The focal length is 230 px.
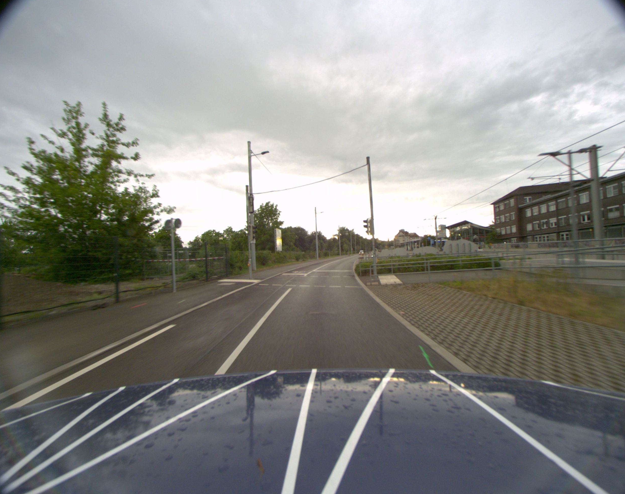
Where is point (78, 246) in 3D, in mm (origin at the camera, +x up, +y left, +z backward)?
(20, 15295, -15214)

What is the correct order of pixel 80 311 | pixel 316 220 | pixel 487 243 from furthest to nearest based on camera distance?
pixel 487 243, pixel 316 220, pixel 80 311

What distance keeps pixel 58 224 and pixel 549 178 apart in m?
29.7

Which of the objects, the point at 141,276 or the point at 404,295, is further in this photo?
the point at 141,276

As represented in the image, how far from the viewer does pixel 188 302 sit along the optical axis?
7722mm

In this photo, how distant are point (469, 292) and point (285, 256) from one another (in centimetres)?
2703

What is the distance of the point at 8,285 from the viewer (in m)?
11.4

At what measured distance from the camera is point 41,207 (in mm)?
16085

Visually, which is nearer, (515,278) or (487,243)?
(515,278)

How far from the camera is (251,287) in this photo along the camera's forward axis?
35.5 feet

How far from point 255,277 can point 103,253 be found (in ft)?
30.5

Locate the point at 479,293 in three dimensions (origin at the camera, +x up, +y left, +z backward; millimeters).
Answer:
(-1495, -5360, -7248)

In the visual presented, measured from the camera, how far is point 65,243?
48.3 ft

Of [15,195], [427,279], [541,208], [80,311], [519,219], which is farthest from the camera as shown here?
[519,219]

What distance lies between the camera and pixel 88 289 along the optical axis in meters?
13.2

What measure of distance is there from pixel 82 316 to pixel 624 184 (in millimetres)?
68019

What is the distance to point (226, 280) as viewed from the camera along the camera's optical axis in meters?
13.4

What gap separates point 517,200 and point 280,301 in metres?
82.8

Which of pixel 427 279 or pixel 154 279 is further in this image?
pixel 154 279

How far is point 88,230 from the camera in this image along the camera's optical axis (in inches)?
597

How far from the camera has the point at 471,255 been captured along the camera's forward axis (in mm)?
15227

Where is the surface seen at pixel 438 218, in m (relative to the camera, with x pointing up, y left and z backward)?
(5.24, -23.16, -42.22)

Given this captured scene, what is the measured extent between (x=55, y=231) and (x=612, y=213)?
73.9 metres
